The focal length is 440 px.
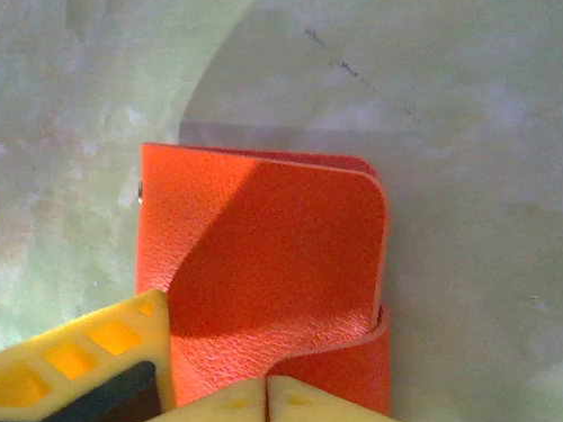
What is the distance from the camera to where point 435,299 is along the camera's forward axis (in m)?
0.099

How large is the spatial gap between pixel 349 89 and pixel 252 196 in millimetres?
34

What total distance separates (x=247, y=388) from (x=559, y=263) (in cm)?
6.5

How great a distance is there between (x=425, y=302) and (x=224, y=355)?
0.053m

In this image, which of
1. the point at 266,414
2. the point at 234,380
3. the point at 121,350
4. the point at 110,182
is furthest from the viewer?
the point at 110,182

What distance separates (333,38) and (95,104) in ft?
0.285

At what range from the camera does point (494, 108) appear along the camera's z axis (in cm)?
9.1

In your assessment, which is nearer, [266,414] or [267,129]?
[266,414]

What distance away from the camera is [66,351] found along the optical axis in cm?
8.6

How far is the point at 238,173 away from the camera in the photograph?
0.357 feet

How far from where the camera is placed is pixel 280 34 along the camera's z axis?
11.2 cm

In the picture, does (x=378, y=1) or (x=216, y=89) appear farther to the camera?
(x=216, y=89)

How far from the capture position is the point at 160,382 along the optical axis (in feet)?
0.280

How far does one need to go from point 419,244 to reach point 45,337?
82mm

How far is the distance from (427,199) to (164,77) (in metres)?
0.084

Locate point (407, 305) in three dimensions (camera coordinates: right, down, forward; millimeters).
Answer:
(29, 22, 102)

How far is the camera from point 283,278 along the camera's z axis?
106mm

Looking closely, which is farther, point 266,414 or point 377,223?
point 377,223

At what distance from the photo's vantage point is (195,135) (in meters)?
0.128

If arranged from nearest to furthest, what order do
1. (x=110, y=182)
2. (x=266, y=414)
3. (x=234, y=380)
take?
(x=266, y=414) → (x=234, y=380) → (x=110, y=182)

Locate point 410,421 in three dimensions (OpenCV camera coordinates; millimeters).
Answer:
(31, 50, 103)

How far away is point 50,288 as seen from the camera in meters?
0.169

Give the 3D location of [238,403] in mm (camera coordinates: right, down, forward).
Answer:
(-8, 34, 76)
